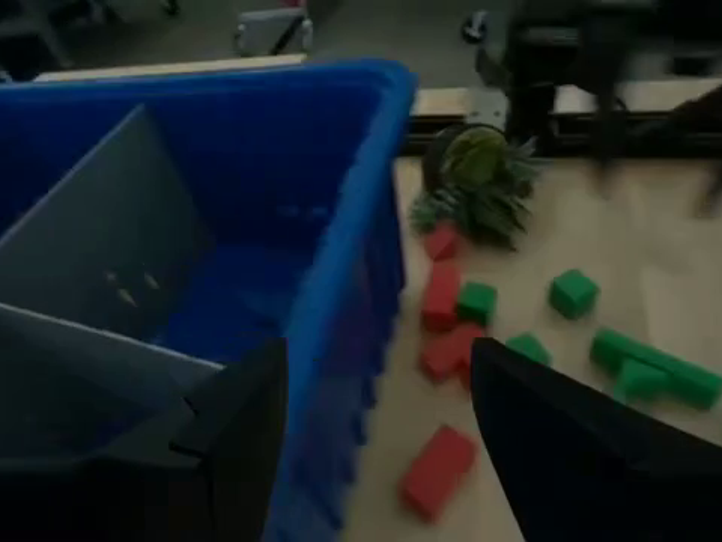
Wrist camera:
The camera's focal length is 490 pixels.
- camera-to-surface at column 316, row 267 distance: 9.2 inches.
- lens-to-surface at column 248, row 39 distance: 110.6 inches.
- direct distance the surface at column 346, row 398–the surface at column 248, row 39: 116.1 inches.
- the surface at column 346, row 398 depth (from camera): 12.3 inches.
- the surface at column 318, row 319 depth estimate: 8.3 inches.
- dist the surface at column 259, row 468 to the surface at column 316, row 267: 6.2 inches.
